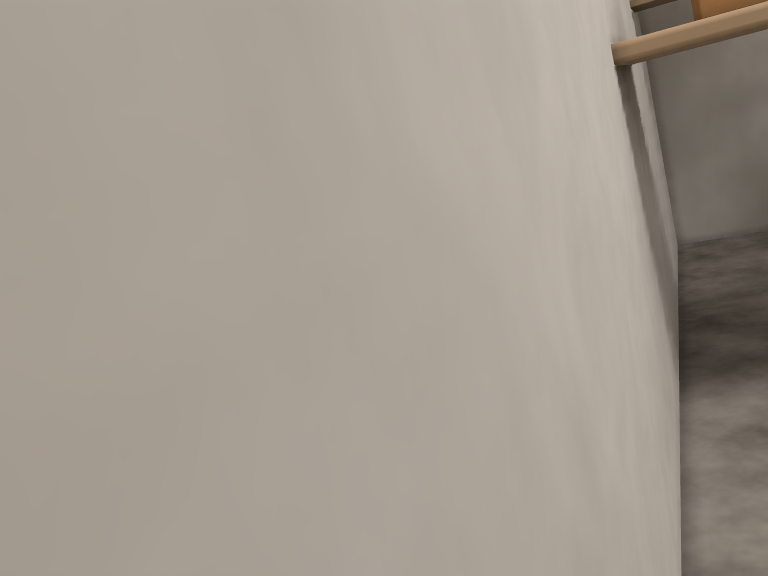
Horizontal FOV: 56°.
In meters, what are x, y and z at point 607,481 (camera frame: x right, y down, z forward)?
(0.240, 0.207, 0.782)

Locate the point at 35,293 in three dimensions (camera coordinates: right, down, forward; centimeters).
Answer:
(-7.5, 0.1, 15.7)

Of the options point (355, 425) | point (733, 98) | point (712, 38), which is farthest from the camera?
point (733, 98)

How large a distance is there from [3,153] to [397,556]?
0.216 metres

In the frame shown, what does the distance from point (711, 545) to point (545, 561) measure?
3.674 feet

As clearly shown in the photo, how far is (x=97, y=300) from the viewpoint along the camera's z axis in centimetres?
17.3

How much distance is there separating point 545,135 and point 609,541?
419mm

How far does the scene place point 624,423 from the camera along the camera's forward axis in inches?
38.24

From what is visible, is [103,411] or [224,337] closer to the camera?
[103,411]

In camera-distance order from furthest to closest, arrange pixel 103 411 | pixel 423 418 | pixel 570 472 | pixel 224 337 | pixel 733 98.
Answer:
pixel 733 98 → pixel 570 472 → pixel 423 418 → pixel 224 337 → pixel 103 411

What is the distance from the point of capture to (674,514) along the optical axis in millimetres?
1430

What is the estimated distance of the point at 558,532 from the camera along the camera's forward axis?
0.550m

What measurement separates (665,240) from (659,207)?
13.3cm

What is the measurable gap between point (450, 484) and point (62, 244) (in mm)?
248

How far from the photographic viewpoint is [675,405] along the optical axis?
1.913 m

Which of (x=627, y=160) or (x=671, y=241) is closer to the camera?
(x=627, y=160)

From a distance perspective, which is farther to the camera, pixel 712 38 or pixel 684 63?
pixel 684 63

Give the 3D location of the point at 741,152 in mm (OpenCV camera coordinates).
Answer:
(1791, -679, 3655)

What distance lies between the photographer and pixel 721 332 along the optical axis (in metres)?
2.515

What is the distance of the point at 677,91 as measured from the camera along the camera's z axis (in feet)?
12.081

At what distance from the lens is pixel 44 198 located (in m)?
0.163

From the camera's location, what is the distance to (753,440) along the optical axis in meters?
1.778

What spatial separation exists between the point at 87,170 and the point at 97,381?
5.1 centimetres
